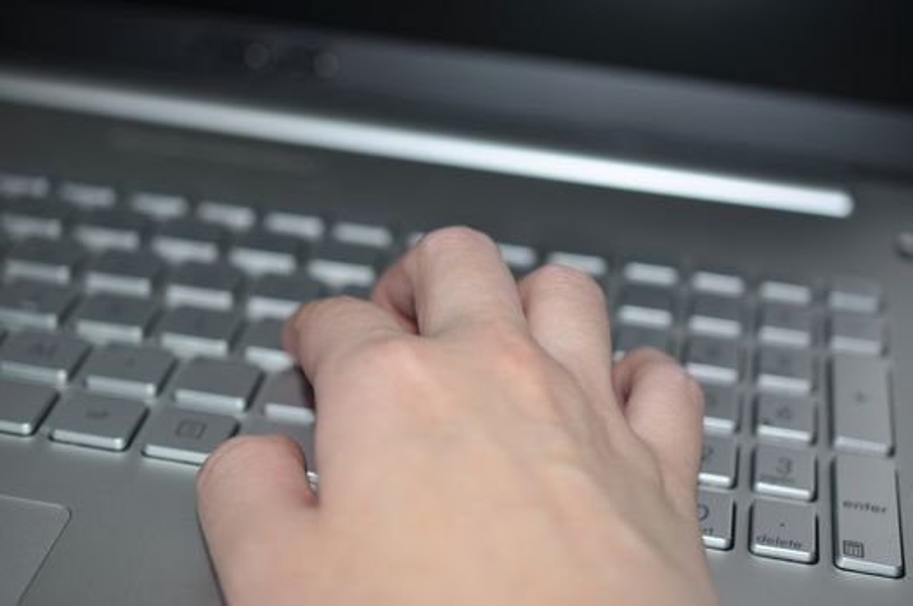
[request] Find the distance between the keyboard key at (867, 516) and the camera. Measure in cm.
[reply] about 43.4 cm
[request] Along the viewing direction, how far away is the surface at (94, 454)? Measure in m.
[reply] about 0.437 m
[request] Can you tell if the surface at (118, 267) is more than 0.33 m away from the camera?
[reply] yes
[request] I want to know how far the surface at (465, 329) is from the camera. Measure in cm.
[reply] about 40.8 cm
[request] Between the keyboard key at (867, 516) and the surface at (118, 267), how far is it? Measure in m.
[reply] about 0.204 m
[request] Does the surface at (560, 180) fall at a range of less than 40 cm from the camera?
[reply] no
